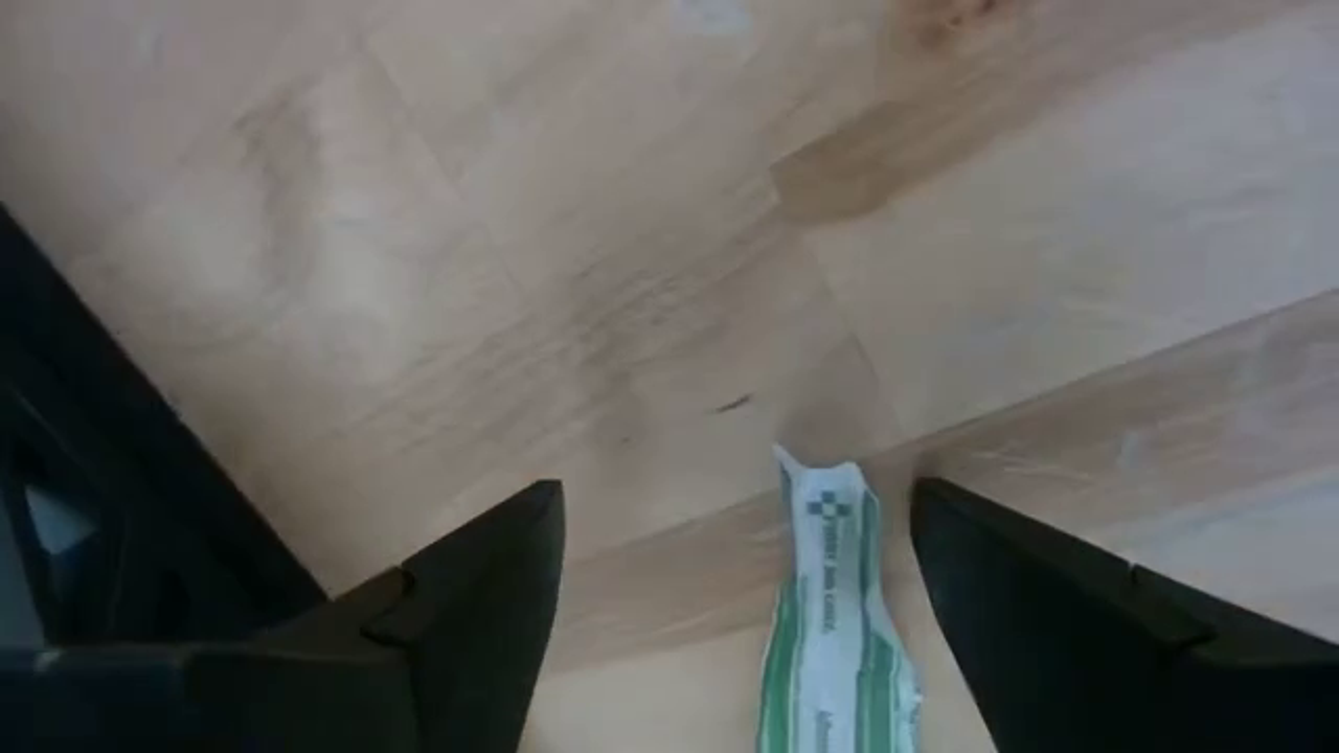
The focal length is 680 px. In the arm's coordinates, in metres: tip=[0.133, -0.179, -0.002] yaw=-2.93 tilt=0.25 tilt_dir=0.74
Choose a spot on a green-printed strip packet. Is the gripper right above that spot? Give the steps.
Green-printed strip packet: pixel (833, 607)
Where the gripper would land: (740, 488)
Error right in the image ~ 0.017 m
Error up in the image ~ -0.017 m
Image right, in the arm's axes = (cos(yaw), sin(yaw)) = (cos(-2.93), sin(-2.93)) = (-0.978, -0.210)
Image up, in the arm's axes = (-sin(yaw), cos(yaw)) = (0.210, -0.978)
Move = error right * image right + error up * image up = 0.017 * (-0.978, -0.210) + (-0.017) * (0.210, -0.978) = (-0.020, 0.013) m
New position = tip + move = (0.133, -0.179) + (-0.020, 0.013) = (0.113, -0.166) m
Length of the move = sqrt((-0.020)**2 + 0.013**2) = 0.024 m
Lined up (within 0.02 m)? 0.024 >= 0.02, so no
